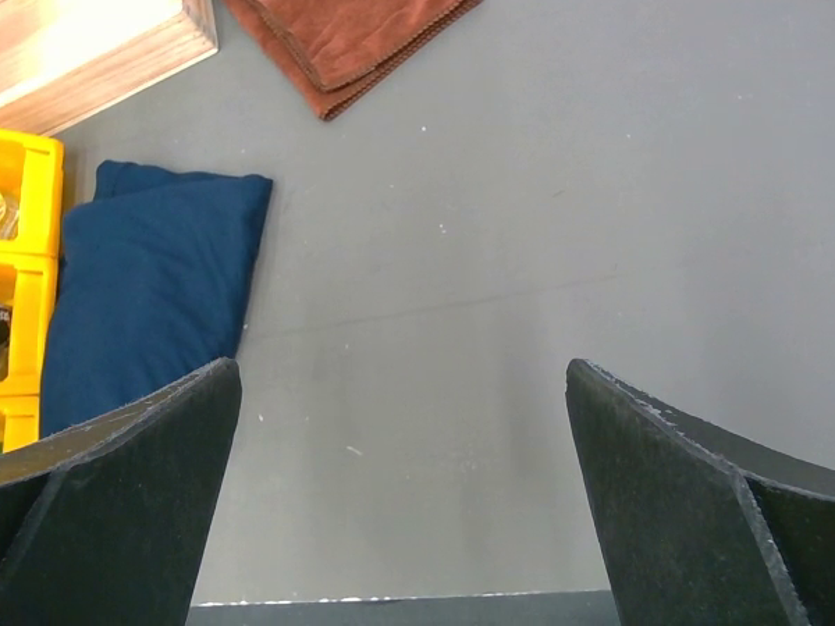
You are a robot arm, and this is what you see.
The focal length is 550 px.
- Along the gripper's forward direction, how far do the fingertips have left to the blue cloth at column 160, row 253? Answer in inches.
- 8.6 in
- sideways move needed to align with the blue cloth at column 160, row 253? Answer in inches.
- left: 7.7 in
